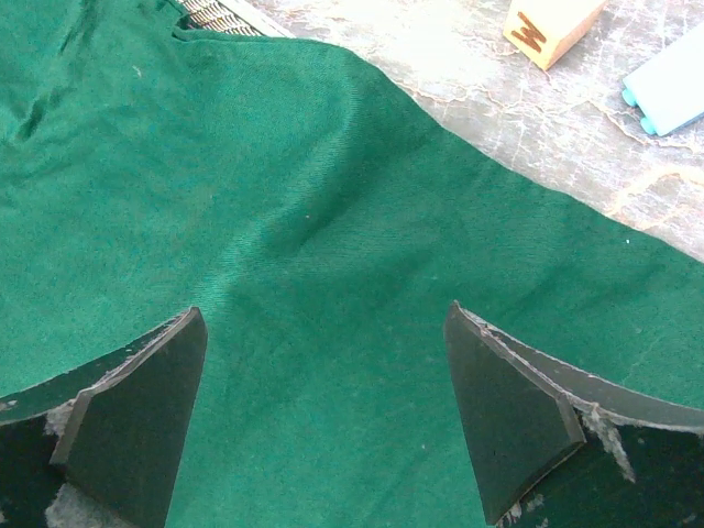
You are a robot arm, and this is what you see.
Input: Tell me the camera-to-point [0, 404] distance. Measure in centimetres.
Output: 7.4 cm.
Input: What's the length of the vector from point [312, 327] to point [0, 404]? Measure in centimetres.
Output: 13.4 cm.
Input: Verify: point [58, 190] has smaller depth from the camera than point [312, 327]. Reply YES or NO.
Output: NO.
